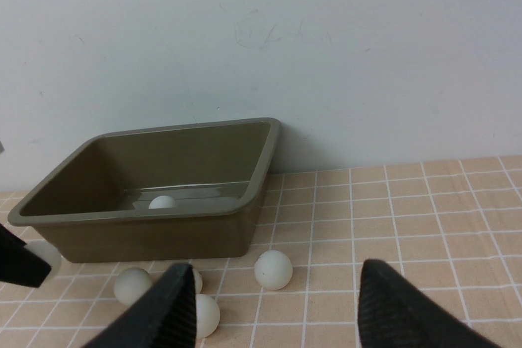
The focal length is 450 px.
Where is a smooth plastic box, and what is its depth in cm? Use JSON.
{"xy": [199, 163], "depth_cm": 67.2}
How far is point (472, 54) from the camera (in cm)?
54.4
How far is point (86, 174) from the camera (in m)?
0.652
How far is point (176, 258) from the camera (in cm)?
54.2
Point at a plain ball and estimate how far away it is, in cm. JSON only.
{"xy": [272, 267], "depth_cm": 44.8}
